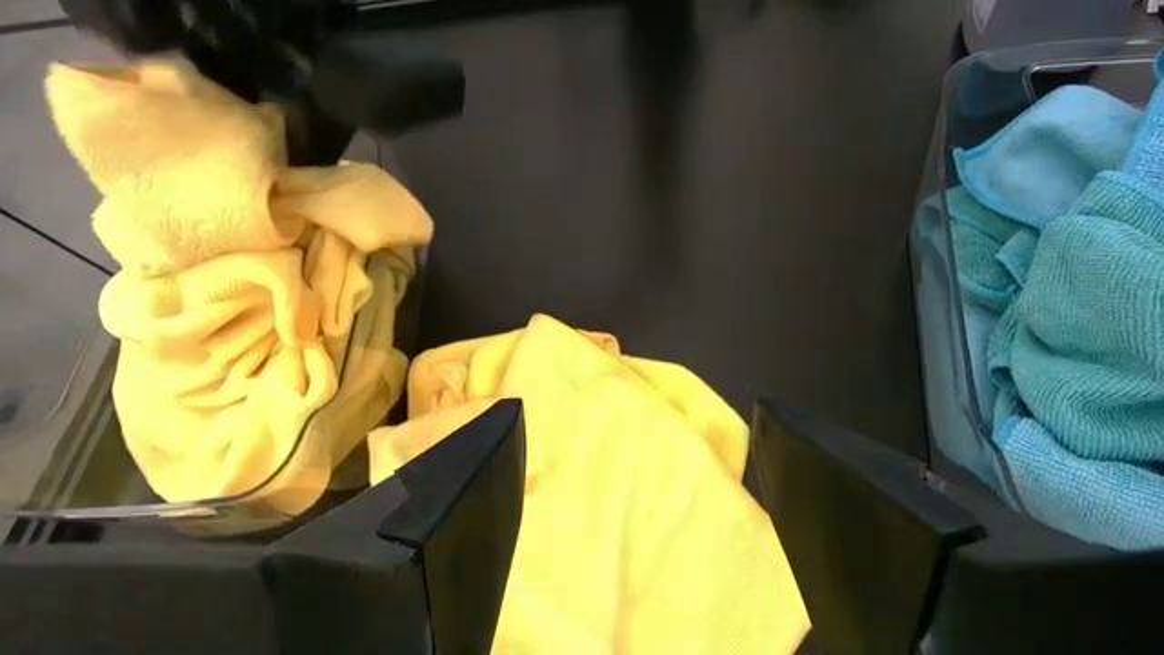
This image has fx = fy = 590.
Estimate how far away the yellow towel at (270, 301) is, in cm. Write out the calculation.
Real size ~ 20.8 cm
Opposite edges: (224, 92), (314, 501)
Size in pixels = sqrt((314 - 224)**2 + (501 - 92)**2) = 419 px
Depth = focal length * real size / size in pixels = 590 * 20.8 / 419 = 29.3 cm
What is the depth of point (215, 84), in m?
0.263
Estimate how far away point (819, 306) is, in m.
0.360
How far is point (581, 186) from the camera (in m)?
0.445
